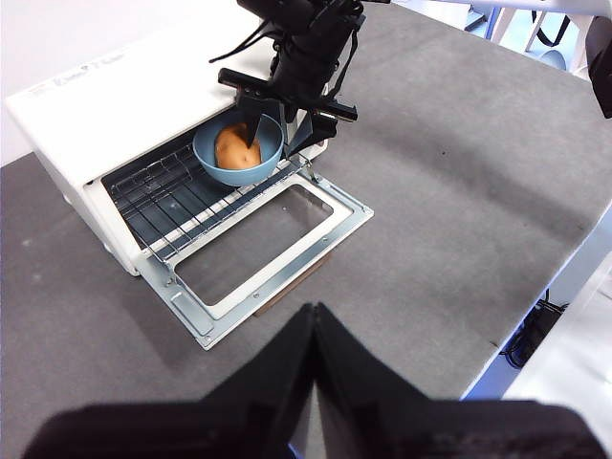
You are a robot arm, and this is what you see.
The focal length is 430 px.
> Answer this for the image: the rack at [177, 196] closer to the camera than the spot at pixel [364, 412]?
No
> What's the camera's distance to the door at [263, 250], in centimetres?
It's about 63.0 cm away.
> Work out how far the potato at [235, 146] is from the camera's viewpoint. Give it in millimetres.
Estimated at 587 mm.
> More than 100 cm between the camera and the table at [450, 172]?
No
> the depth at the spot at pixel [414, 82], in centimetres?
Looks like 86.8 cm.
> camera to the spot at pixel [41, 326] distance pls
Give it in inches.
It's about 22.1 in away.
